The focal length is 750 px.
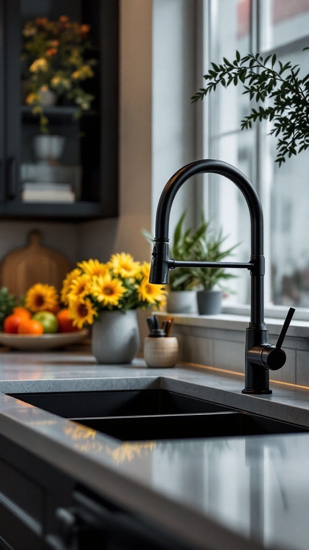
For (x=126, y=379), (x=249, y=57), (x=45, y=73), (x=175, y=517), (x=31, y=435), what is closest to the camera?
(x=175, y=517)

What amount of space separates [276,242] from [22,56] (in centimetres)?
113

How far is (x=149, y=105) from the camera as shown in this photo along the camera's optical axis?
2.51 metres

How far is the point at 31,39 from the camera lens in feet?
8.56

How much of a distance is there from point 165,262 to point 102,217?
128cm

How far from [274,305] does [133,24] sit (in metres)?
1.13

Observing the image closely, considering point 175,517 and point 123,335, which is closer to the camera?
point 175,517

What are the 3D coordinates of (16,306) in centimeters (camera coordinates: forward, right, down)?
(276, -51, 12)

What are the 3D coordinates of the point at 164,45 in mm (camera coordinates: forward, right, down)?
(2504, 35, -764)

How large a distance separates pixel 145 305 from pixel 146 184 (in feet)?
1.69

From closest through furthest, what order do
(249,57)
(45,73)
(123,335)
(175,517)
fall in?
1. (175,517)
2. (249,57)
3. (123,335)
4. (45,73)

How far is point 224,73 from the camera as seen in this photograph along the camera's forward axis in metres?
1.42

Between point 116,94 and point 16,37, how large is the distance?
1.29ft

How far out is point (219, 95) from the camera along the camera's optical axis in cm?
247

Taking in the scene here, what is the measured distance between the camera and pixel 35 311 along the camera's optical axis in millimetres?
2748

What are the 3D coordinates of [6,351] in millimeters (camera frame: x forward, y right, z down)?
(2625, -519, 268)

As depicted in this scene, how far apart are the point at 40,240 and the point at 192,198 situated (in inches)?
30.3

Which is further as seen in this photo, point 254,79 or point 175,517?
point 254,79

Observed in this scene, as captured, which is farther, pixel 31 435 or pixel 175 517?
pixel 31 435

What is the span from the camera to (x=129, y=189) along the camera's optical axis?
103 inches

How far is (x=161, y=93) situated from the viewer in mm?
2508

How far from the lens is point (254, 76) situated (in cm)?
143

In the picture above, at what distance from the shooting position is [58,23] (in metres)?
2.66
